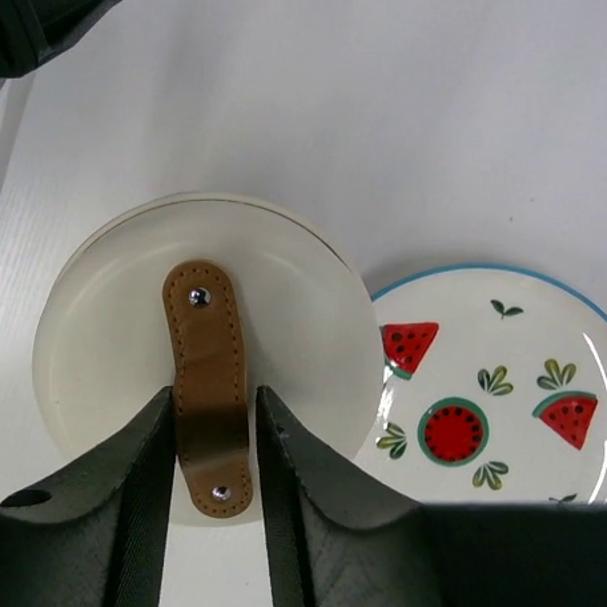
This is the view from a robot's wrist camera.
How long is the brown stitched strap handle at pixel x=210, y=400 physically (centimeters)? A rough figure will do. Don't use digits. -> Seven centimetres
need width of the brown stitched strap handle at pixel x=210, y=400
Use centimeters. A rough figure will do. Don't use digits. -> Two centimetres
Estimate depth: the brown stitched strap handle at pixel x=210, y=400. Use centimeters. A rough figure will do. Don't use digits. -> Fourteen centimetres
